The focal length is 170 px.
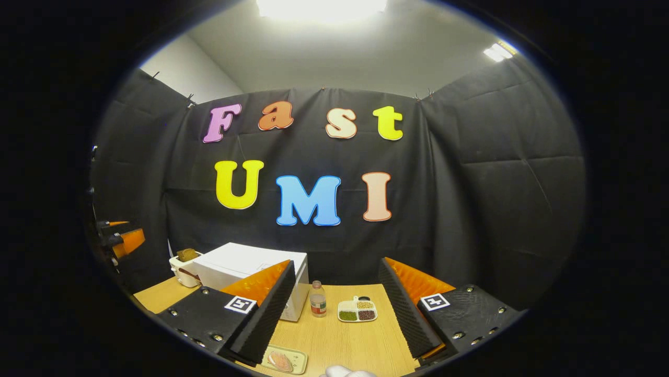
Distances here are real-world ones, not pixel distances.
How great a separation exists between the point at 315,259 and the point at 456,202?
80.9 centimetres

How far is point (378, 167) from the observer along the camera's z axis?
0.913m

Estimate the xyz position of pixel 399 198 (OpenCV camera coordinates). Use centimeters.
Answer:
(36.3, 3.7, 90.1)

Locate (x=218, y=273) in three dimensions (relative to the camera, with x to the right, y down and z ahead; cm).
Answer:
(-40.3, 31.4, 40.7)

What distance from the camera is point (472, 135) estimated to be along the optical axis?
55.9 cm

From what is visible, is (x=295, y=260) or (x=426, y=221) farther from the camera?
(x=426, y=221)

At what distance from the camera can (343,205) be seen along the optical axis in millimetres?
894

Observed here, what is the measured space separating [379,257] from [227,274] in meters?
0.770

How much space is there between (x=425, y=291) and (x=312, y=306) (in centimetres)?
56.2

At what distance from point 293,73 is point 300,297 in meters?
2.359

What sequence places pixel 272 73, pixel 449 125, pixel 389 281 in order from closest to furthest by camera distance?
pixel 389 281, pixel 449 125, pixel 272 73

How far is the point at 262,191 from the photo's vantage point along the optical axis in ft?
2.893

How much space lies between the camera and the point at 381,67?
1.417m

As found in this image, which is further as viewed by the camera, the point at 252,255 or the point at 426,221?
the point at 426,221

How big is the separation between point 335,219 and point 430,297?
0.828 meters

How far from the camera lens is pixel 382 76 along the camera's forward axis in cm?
153.4

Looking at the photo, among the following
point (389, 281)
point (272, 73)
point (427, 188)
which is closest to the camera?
point (389, 281)

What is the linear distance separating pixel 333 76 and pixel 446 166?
1805 millimetres

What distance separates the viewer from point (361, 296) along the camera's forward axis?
63.6cm

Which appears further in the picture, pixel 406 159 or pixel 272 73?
pixel 272 73

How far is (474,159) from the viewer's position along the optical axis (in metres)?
0.554

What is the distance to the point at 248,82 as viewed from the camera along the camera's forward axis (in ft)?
4.971

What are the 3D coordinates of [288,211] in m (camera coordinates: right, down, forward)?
(-0.256, 0.116, 0.877)
